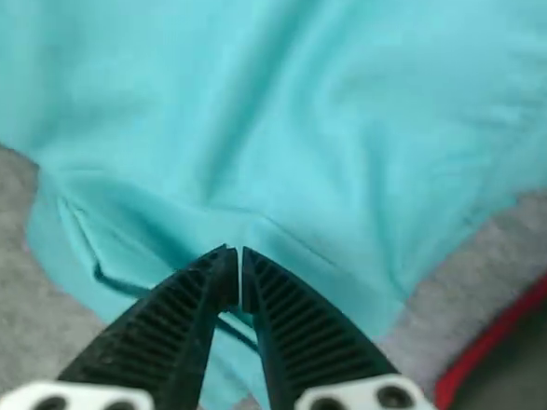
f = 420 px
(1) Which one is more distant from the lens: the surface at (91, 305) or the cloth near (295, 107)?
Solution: surface at (91, 305)
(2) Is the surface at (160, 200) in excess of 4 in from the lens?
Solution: Yes.
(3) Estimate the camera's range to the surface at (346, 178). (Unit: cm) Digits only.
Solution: 14.1
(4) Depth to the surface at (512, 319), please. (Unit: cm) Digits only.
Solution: 16.1
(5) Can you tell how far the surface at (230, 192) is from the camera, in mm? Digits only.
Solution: 144
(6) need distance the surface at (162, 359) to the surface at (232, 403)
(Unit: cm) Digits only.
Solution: 11.5
